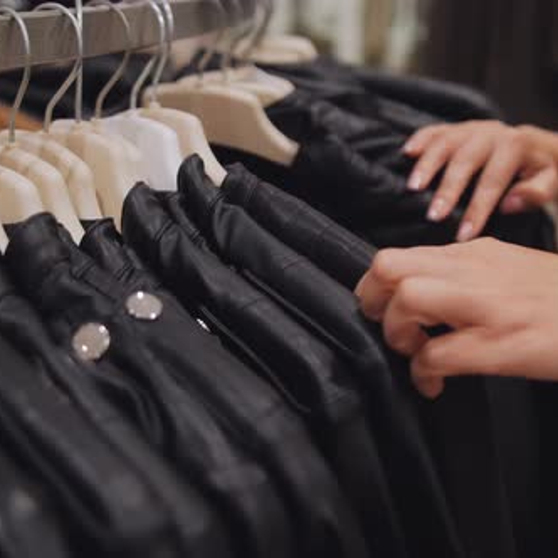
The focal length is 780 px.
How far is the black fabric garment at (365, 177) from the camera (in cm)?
64.0
